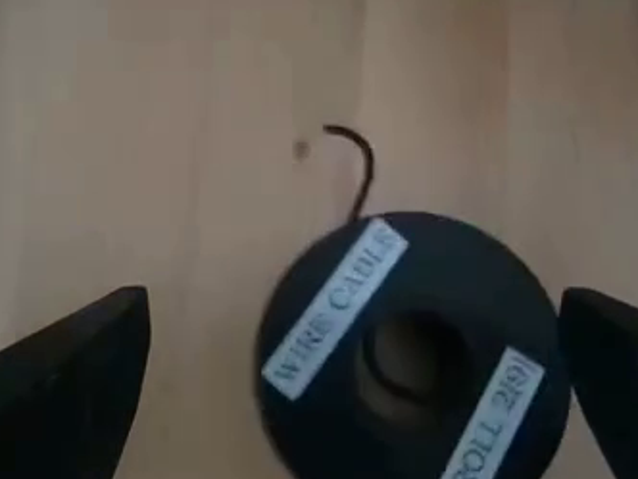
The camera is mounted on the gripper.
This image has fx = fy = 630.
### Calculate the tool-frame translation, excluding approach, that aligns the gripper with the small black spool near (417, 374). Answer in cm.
1.6 cm to the right / 2.4 cm down.

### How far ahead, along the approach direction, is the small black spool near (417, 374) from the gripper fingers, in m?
0.017 m.

